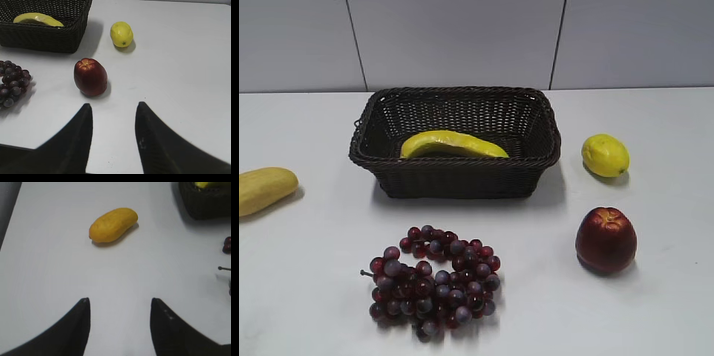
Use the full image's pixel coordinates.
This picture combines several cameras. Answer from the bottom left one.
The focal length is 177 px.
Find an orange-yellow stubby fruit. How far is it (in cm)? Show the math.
Position in the image: (113, 224)
Edge pixels: (92, 239), (133, 210)
Size in the image = sqrt((133 - 92)^2 + (239 - 210)^2) = 50 px
Physical size: about 10.8 cm
Distance from the camera = focal length * physical size / size in the image = 177 * 10.8 / 50 = 38.2 cm
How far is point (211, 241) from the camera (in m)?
0.381
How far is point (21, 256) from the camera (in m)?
0.402
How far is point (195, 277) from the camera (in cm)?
34.2
